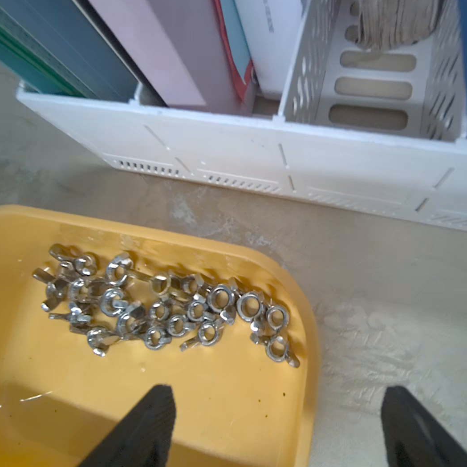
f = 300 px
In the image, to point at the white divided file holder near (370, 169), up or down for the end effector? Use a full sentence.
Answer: In this camera frame, the fingers aim at the white divided file holder near (370, 169) once they move up.
